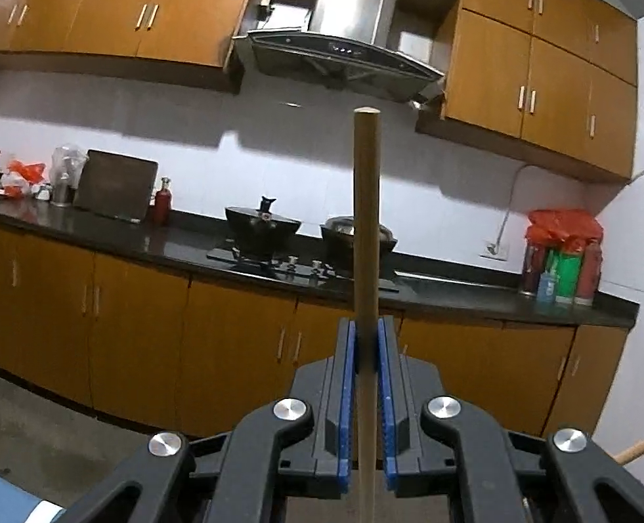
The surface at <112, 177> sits 5.9 feet from the camera.
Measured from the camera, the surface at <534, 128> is 5.1 feet away.
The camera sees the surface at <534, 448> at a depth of 0.2 feet.
